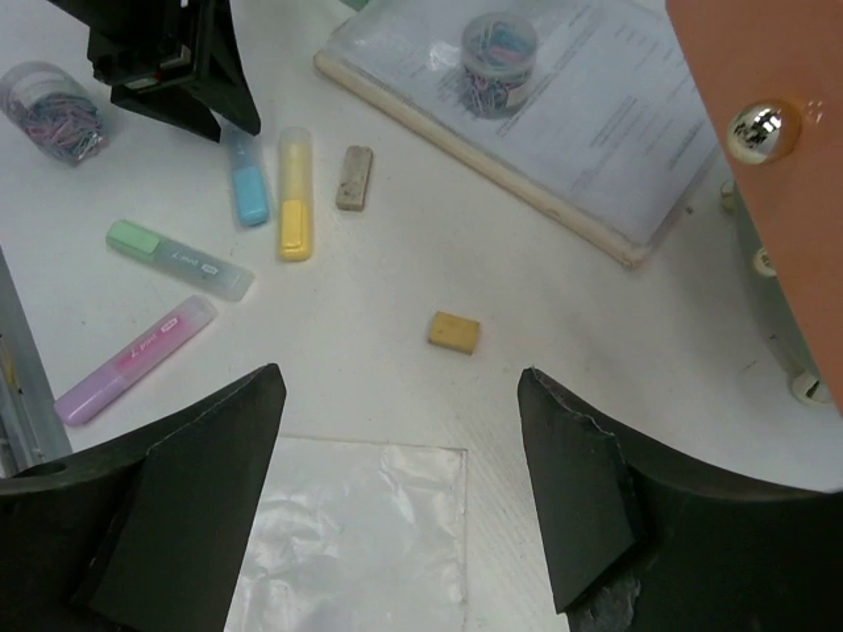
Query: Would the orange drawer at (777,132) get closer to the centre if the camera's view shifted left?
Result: no
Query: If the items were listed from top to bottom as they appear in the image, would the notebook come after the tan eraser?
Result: no
